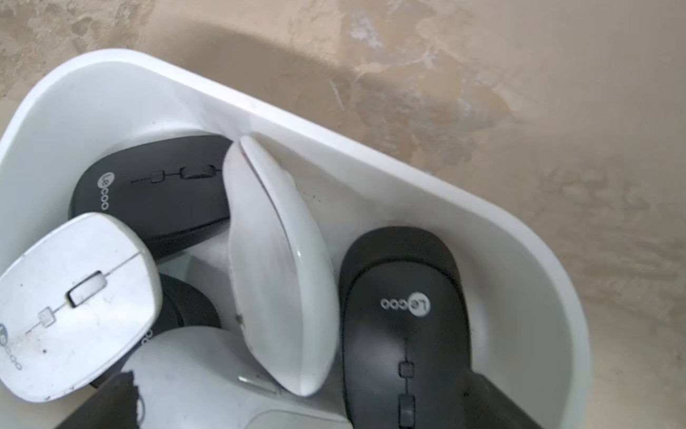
lens-to-black mouse at pixel column 404, row 341 distance:
16.6 centimetres
distant one of the surface at column 399, row 174, the surface at column 61, row 171:
the surface at column 61, row 171
the white mouse at pixel column 70, row 314 depth from viewpoint:
13.9 centimetres
spatial distance the black mouse at pixel column 404, row 341 to the surface at column 480, row 158:
10.2 centimetres
the surface at column 429, row 269 depth:
17.1 centimetres
sensor-to-surface at column 658, row 94 distance:
20.7 centimetres
the surface at column 480, row 158 observed depth:
20.5 centimetres
